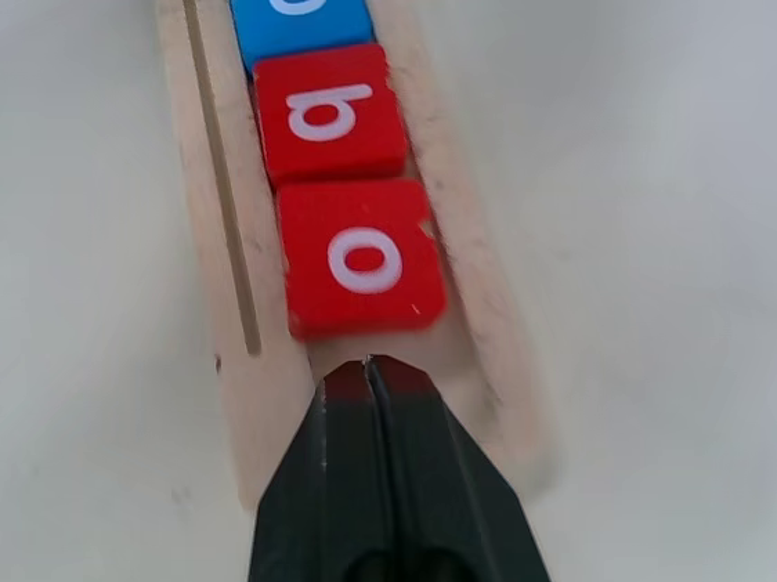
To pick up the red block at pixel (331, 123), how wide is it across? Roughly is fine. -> Approximately 3 cm
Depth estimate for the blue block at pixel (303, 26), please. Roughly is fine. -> Approximately 12 cm
